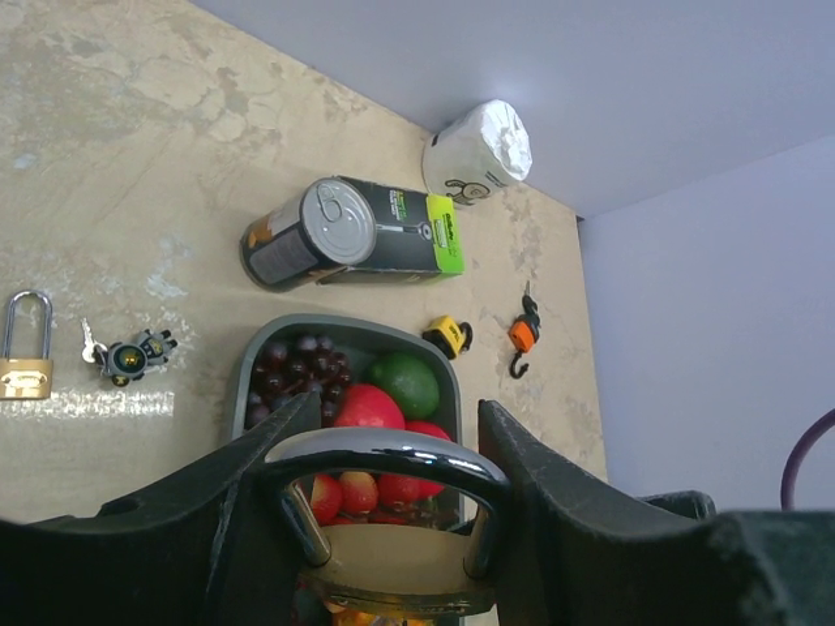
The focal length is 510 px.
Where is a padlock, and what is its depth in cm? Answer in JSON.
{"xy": [24, 377], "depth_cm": 32.9}
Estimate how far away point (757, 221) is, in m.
0.836
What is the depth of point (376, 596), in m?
0.129
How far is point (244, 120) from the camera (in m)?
0.498
